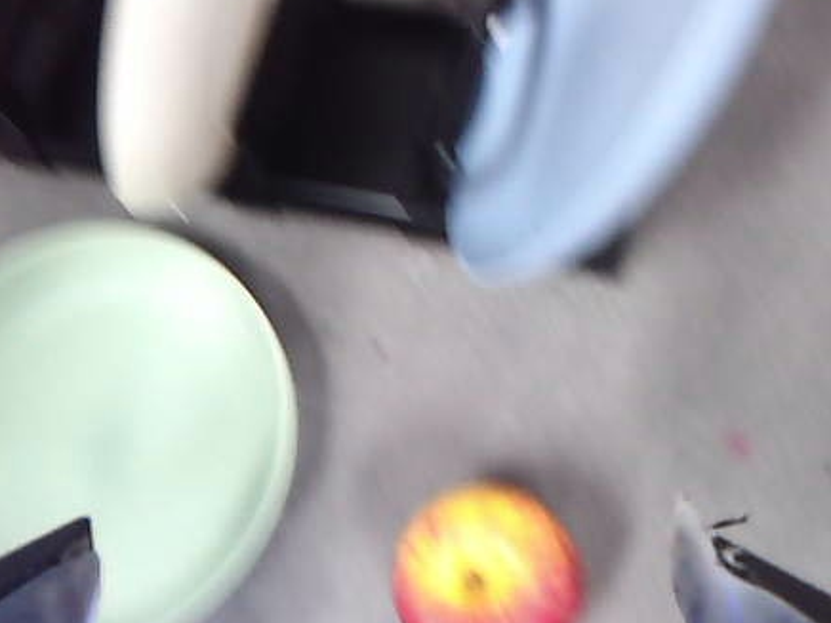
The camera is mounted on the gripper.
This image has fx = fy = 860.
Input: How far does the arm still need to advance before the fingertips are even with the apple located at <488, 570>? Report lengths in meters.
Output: Still 0.142 m.
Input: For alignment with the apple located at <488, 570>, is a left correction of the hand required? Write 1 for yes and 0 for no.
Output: 0
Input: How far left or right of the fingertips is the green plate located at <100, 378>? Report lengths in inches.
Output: Should be 5.6 in to the left.
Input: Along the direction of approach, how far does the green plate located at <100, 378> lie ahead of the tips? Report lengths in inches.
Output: About 10.8 in along the axis.
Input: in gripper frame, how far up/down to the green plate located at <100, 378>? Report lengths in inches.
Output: The gripper should go 3.1 in down.
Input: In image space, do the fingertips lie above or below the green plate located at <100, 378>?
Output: The fingertips appear below the green plate located at <100, 378> in the image.
